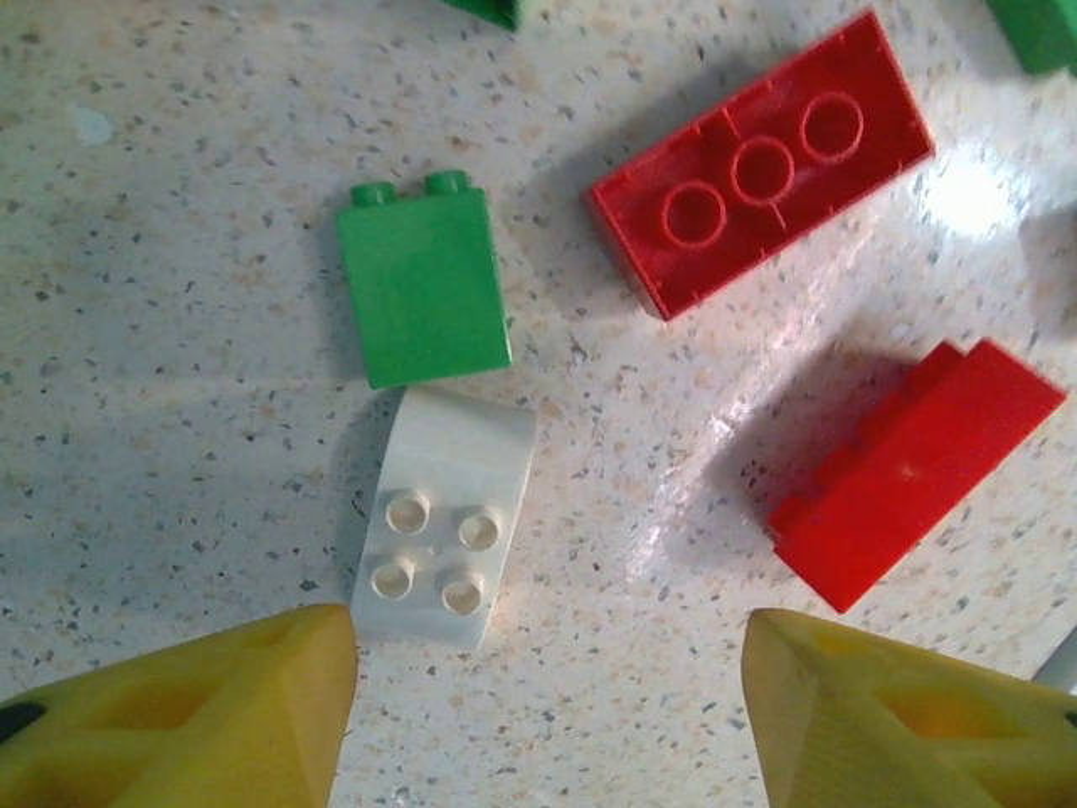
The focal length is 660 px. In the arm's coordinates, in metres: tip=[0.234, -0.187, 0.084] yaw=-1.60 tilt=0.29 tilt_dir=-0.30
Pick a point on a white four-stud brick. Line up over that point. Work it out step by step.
White four-stud brick: at (441, 522)
Where the gripper would land: (529, 511)
Gap right in the picture ≈ -0.020 m
Gap up in the picture ≈ -0.002 m
Picture right, in the arm's axes = (cos(yaw), sin(yaw)) = (cos(-1.60), sin(-1.60)) = (-0.029, -1.000)
Picture up, in the arm's axes = (-sin(yaw), cos(yaw)) = (1.000, -0.029)
Move = gap right × picture right + gap up × picture up = -0.020 × (-0.029, -1.000) + (-0.002) × (1.000, -0.029) = (-0.001, 0.020) m
Target = tip + move = (0.234, -0.187) + (-0.001, 0.020) = (0.233, -0.167) m
Length of the move = √((-0.001)² + 0.020²) = 0.02002 m
Lined up to begin with (within 0.02 m)? 0.02002 ≥ 0.02, so no
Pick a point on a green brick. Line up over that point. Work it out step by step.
Green brick: at (423, 285)
Where the gripper would land: (529, 511)
Gap right in the picture ≈ -0.022 m
Gap up in the picture ≈ 0.050 m
Picture right, in the arm's axes = (cos(yaw), sin(yaw)) = (cos(-1.60), sin(-1.60)) = (-0.029, -1.000)
Picture up, in the arm's axes = (-sin(yaw), cos(yaw)) = (1.000, -0.029)
Move = gap right × picture right + gap up × picture up = -0.022 × (-0.029, -1.000) + 0.050 × (1.000, -0.029) = (0.051, 0.021) m
Target = tip + move = (0.234, -0.187) + (0.051, 0.021) = (0.285, -0.166) m
Length of the move = √(0.051² + 0.021²) = 0.055 m
Lined up to begin with (within 0.02 m)? 0.055 ≥ 0.02, so no
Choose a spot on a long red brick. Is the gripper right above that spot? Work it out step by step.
Long red brick: at (761, 162)
Where the gripper would land: (529, 511)
Gap right in the picture ≈ 0.047 m
Gap up in the picture ≈ 0.074 m
Picture right, in the arm's axes = (cos(yaw), sin(yaw)) = (cos(-1.60), sin(-1.60)) = (-0.029, -1.000)
Picture up, in the arm's axes = (-sin(yaw), cos(yaw)) = (1.000, -0.029)
Move = gap right × picture right + gap up × picture up = 0.047 × (-0.029, -1.000) + 0.074 × (1.000, -0.029) = (0.073, -0.049) m
Target = tip + move = (0.234, -0.187) + (0.073, -0.049) = (0.307, -0.236) m
Length of the move = √(0.073² + (-0.049)²) = 0.088 m
Lined up (within 0.02 m)? 0.088 ≥ 0.02, so no
